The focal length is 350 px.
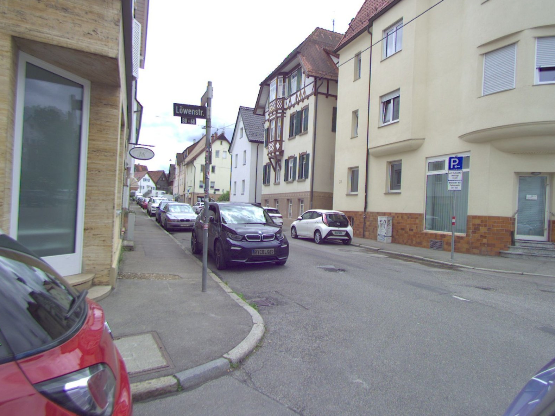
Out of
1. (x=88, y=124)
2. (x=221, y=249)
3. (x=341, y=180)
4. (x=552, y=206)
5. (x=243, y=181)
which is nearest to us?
(x=88, y=124)

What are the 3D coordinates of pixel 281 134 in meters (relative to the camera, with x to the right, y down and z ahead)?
(0.25, -5.59, 27.46)

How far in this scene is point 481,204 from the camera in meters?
12.2

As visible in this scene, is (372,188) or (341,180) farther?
(341,180)

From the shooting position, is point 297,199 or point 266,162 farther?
point 266,162

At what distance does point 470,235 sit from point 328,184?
39.8ft

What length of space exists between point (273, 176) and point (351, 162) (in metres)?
11.0

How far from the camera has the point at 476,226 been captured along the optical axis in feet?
40.4

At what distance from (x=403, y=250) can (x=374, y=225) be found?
410cm

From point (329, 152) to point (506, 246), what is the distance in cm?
1368

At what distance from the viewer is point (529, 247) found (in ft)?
37.7

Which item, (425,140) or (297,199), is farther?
(297,199)

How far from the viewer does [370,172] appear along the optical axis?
17.7 meters

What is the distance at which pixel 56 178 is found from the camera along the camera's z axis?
16.0 feet

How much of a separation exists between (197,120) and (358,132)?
14688 mm

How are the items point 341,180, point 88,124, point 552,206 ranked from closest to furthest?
point 88,124, point 552,206, point 341,180

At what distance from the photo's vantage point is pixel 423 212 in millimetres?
14414

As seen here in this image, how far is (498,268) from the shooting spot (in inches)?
387

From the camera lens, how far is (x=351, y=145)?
63.2 feet

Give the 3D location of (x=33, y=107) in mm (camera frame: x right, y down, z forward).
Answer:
(-3204, -1274, 4450)

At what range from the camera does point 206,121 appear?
567 cm

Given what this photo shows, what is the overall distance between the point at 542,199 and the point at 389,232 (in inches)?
220

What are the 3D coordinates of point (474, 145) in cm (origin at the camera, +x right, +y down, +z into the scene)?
(688, -211, 1250)
